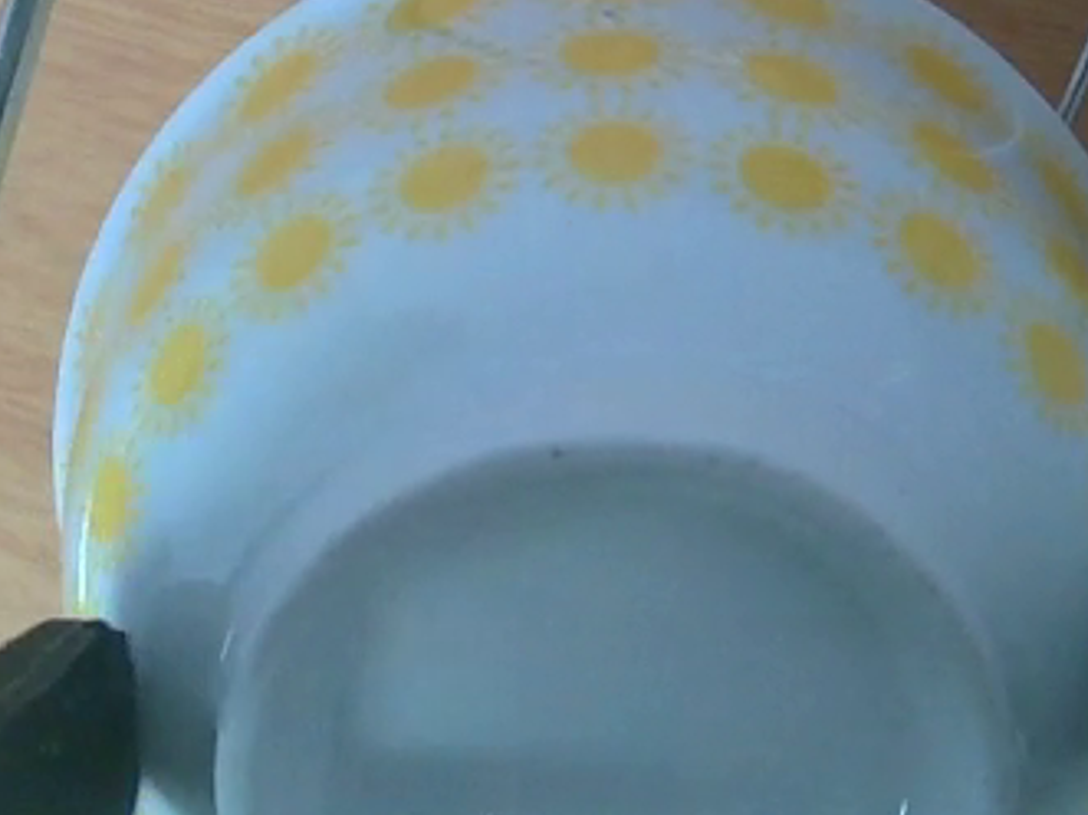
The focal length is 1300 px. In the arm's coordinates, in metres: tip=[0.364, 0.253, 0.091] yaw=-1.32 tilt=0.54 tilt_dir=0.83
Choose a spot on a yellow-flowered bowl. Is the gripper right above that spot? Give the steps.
Yellow-flowered bowl: pixel (613, 461)
Where the gripper would land: (623, 695)
Offset right in the image ≈ 0.004 m
Offset up in the image ≈ 0.021 m
Image right, in the arm's axes = (cos(yaw), sin(yaw)) = (cos(-1.32), sin(-1.32)) = (0.248, -0.969)
Image up, in the arm's axes = (-sin(yaw), cos(yaw)) = (0.969, 0.248)
Move = offset right × image right + offset up × image up = 0.004 × (0.248, -0.969) + 0.021 × (0.969, 0.248) = (0.021, 0.001) m
Target = tip + move = (0.364, 0.253) + (0.021, 0.001) = (0.385, 0.254) m
Distance to move = √(0.021² + 0.001²) = 0.021 m
Lined up (within 0.02 m)? 0.021 ≥ 0.02, so no
